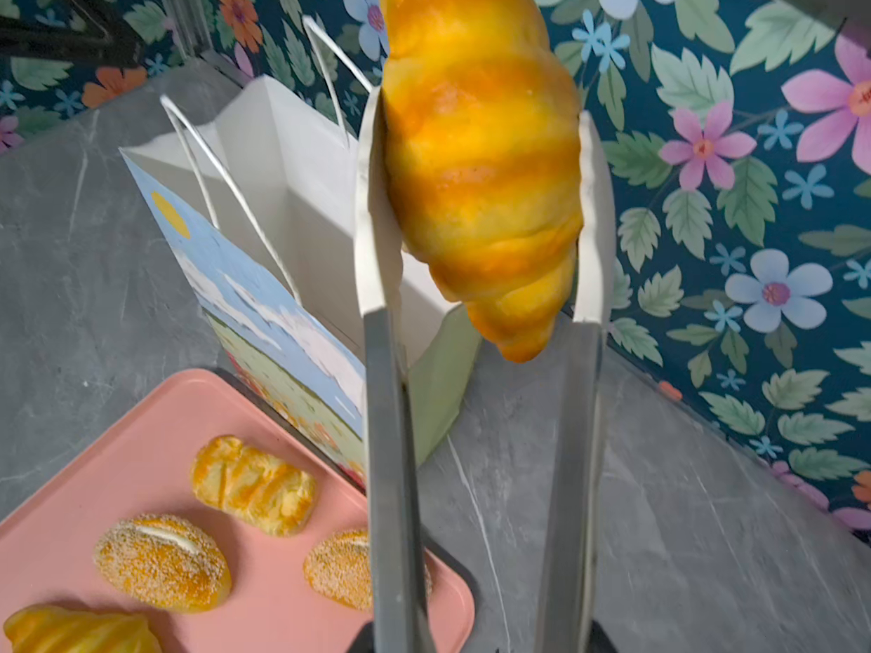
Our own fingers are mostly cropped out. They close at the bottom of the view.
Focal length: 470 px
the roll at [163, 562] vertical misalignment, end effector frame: down by 208 mm
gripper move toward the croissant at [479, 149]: right by 2 mm, up by 82 mm, forward by 55 mm
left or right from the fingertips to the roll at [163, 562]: left
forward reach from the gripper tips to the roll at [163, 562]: 216 mm
